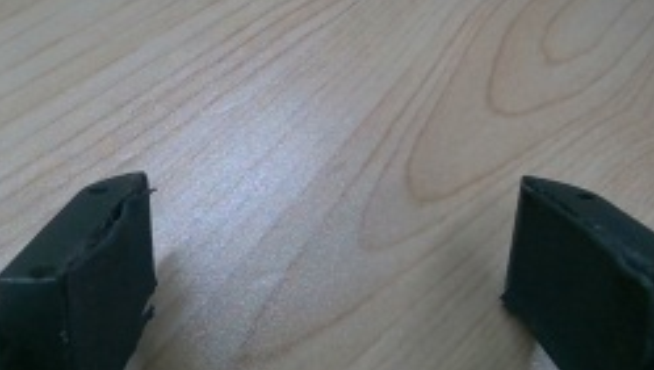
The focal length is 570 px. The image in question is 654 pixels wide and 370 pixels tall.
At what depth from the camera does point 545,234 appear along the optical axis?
3.34 inches

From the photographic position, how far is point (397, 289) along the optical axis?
0.350 feet

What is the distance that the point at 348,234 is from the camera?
111 millimetres

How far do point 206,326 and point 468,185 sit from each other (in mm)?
59

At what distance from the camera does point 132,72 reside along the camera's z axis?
0.13m

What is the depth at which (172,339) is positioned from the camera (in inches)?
3.88

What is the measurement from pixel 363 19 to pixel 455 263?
0.07 meters

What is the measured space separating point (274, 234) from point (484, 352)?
0.142 feet

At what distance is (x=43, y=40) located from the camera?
130mm

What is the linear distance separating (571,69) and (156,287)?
0.10 metres

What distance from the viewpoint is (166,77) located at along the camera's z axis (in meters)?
0.13

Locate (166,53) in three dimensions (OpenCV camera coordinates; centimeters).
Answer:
(-3.8, -3.1, 13.1)

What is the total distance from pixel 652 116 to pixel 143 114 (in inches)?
4.40

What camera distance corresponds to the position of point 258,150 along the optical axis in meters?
0.12

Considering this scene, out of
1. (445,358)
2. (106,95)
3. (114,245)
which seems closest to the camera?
(114,245)

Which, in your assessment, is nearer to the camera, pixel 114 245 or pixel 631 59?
pixel 114 245

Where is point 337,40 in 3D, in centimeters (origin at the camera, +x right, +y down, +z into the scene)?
(0.2, -3.4, 13.6)

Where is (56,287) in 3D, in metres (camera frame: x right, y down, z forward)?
(-0.030, 0.011, 0.060)

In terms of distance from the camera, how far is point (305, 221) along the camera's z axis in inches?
4.42

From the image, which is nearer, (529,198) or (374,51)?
(529,198)

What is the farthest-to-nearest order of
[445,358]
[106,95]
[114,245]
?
[106,95] → [445,358] → [114,245]

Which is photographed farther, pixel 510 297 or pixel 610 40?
pixel 610 40
